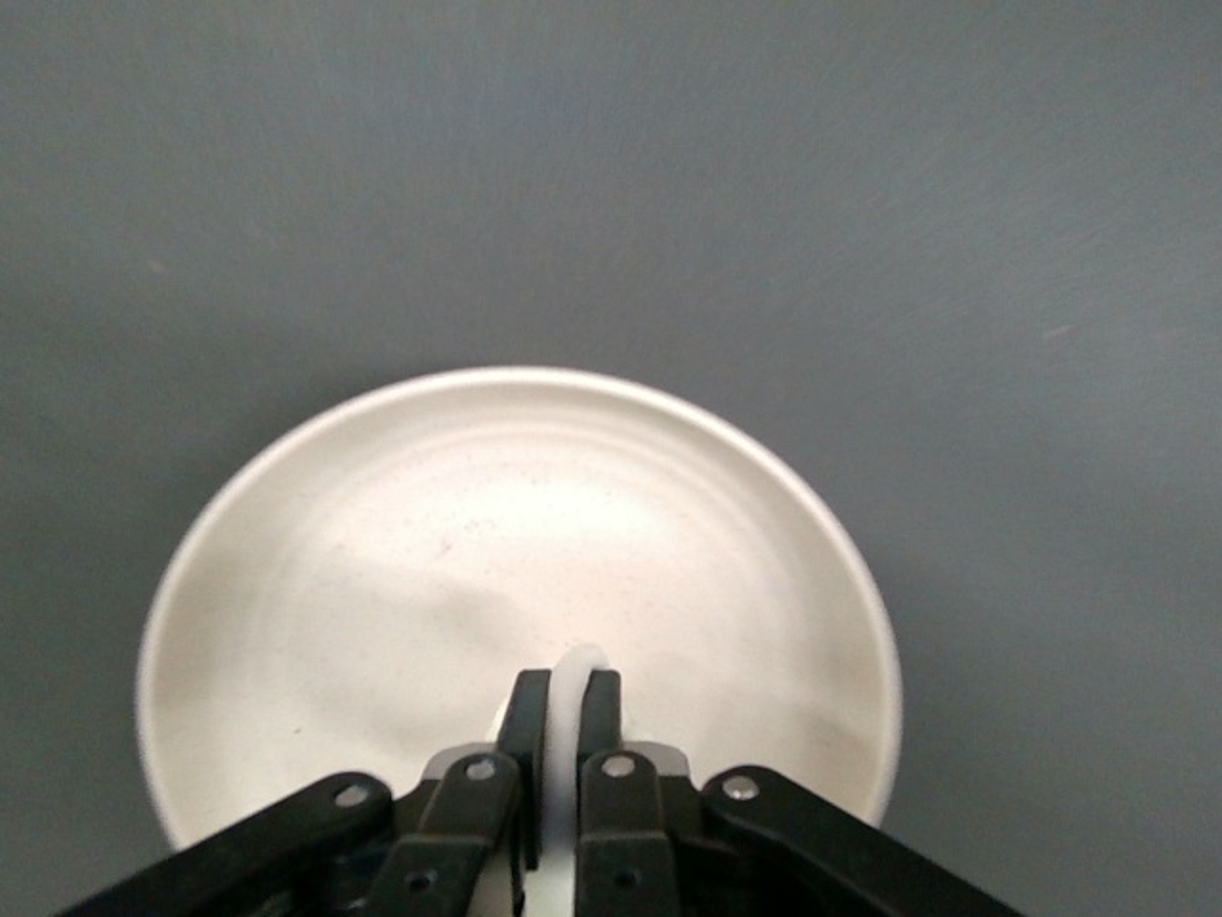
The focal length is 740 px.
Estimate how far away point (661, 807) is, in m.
0.110
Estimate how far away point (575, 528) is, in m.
0.217
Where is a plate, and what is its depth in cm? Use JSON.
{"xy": [461, 526], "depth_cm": 21.4}
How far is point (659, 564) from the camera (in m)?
0.220
